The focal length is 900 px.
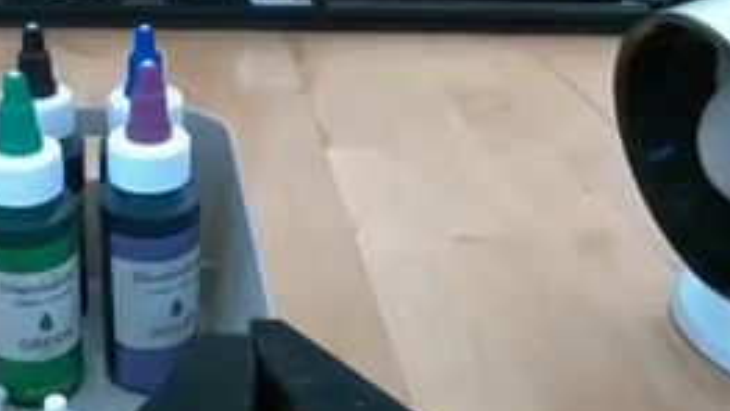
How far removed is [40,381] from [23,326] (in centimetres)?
2.4

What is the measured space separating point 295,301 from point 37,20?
1.304ft

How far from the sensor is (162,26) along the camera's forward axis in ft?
2.25

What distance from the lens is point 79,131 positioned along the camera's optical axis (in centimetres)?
31.9

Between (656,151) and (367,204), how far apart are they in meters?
0.14

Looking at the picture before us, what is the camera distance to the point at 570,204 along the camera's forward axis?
504 millimetres

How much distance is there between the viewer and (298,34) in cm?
70.3

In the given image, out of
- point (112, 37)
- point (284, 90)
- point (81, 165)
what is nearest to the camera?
point (81, 165)

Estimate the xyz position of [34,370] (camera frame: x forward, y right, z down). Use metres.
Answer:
(0.296, -0.114, 0.058)

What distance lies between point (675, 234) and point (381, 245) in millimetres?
126

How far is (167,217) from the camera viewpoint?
0.29m

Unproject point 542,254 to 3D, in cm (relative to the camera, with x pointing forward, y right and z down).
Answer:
(45.4, 8.0, 2.3)

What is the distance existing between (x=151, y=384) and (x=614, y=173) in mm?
317

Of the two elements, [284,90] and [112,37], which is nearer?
[284,90]

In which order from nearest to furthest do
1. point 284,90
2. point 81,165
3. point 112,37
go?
point 81,165, point 284,90, point 112,37

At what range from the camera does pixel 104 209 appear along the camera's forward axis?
0.29m

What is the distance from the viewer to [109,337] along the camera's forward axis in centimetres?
31.3

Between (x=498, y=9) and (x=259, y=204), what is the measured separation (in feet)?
1.18

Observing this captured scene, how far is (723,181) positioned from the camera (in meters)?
0.37

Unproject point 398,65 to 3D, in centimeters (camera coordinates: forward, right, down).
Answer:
(66.2, 2.0, -10.0)

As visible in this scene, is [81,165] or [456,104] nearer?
[81,165]

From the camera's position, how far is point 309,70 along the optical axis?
0.63 m
